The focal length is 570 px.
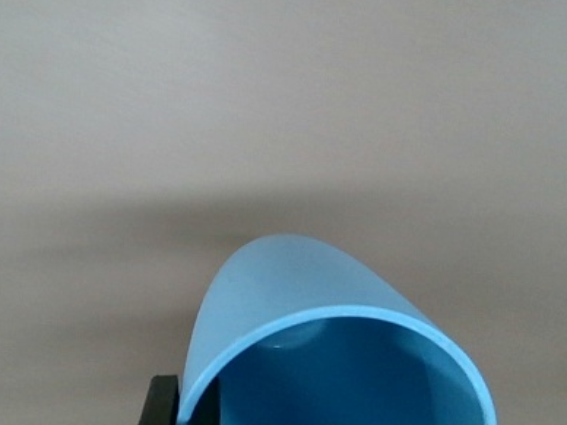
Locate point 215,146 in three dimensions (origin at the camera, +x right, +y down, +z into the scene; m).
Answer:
(-0.037, -0.036, 0.306)

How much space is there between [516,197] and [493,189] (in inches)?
0.61

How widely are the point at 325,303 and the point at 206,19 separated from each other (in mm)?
199

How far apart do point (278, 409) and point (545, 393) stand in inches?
8.57

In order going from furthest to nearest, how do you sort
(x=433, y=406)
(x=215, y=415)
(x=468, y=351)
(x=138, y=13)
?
1. (x=468, y=351)
2. (x=138, y=13)
3. (x=433, y=406)
4. (x=215, y=415)

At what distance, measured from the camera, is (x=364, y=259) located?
1.091ft

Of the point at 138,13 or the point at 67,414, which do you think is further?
the point at 67,414

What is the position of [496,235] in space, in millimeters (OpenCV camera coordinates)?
(122, 13, 345)

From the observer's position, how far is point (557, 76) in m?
0.331

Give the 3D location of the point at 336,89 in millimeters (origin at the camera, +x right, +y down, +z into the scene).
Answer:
(28, -67, 313)

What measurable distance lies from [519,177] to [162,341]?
22.4 centimetres

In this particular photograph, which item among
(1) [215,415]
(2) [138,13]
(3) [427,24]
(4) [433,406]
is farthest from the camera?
(3) [427,24]

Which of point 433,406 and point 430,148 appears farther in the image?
point 430,148

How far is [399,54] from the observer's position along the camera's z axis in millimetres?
315

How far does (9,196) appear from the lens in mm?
291

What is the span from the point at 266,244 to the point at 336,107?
104mm

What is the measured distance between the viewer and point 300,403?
23.3cm

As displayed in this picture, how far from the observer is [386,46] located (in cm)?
31.3

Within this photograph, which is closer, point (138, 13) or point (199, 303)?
point (138, 13)

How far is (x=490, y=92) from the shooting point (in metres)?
0.327

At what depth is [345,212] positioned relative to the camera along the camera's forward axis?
0.326 m

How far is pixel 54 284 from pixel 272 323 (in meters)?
0.208

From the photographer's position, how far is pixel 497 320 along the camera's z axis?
1.164 ft
